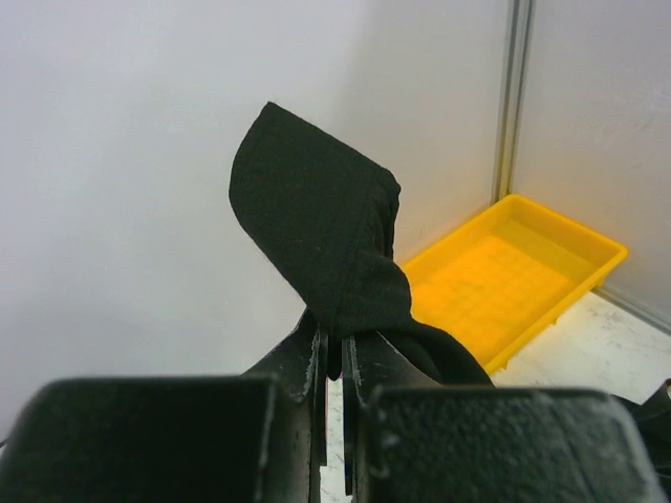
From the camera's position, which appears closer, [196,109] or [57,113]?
[57,113]

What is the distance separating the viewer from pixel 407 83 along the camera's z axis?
582 millimetres

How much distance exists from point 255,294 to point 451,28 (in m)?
0.477

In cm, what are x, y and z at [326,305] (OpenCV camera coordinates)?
(-0.4, 1.5, 11.8)

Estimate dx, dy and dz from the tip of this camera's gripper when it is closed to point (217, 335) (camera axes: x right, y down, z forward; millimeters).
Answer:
(-182, 104, 459)

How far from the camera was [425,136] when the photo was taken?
65.8 centimetres

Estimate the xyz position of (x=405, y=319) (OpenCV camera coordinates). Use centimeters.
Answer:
(2.0, 2.0, 12.7)

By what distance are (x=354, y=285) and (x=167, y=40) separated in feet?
1.247

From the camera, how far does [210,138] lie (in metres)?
0.457

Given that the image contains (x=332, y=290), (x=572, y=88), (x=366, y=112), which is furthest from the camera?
(x=572, y=88)

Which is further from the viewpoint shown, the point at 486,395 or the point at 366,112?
the point at 366,112

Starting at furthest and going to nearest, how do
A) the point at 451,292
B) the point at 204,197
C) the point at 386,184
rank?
the point at 451,292
the point at 204,197
the point at 386,184

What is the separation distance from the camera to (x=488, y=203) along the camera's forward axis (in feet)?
2.864

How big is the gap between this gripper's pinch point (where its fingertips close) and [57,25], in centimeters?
36.6

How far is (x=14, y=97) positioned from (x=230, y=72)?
193 mm

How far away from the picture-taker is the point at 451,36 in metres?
0.586

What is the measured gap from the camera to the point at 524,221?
2.790 feet

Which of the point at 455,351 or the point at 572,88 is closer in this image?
the point at 455,351

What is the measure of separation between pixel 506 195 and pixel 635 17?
0.385 metres

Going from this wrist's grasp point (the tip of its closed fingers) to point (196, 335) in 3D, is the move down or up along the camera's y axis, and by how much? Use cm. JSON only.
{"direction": "down", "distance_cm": 9.9}

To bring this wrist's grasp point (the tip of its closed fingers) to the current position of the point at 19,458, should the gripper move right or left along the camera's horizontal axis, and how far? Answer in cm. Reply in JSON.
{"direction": "left", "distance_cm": 2.3}

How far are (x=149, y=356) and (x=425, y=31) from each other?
1.901 feet

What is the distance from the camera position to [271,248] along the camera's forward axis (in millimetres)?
132

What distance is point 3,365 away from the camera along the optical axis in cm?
44.3

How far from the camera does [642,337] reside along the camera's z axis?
0.649m

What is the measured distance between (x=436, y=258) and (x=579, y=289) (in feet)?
0.820

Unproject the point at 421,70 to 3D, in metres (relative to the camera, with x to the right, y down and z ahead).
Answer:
(0.115, -0.261, 0.585)
